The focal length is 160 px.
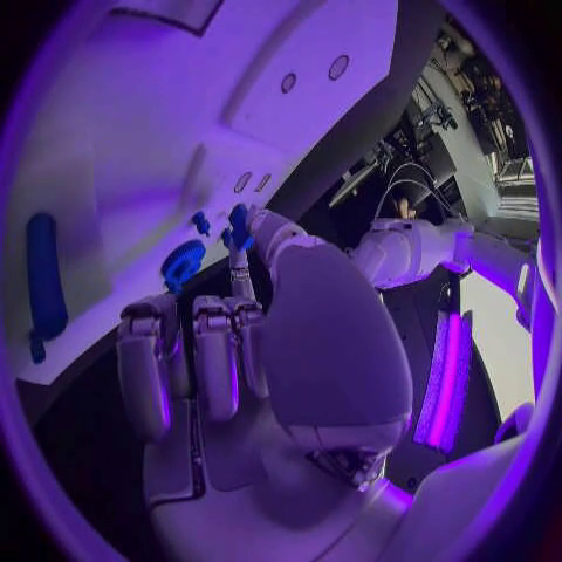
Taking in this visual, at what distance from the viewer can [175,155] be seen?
0.070 meters

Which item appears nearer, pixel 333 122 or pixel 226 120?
pixel 226 120

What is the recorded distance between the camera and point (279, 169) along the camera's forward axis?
179mm

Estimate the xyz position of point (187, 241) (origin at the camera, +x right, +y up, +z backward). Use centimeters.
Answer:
(-10.4, 3.8, -16.7)

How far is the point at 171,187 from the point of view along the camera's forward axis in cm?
8.8

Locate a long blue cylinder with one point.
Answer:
[46,275]

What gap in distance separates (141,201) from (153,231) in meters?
0.036

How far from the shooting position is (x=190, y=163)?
85 mm

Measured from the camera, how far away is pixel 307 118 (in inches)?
4.73

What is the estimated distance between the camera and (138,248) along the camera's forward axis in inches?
4.09

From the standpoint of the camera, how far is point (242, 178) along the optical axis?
14.2 centimetres

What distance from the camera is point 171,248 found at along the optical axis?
5.89 inches

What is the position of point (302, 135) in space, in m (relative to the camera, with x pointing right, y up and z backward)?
(0.028, 0.128, -0.143)

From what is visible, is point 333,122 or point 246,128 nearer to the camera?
point 246,128

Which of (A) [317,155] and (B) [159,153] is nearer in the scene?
(B) [159,153]

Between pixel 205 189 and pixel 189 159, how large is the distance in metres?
0.037

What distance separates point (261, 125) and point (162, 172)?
75 millimetres

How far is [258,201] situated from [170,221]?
135mm
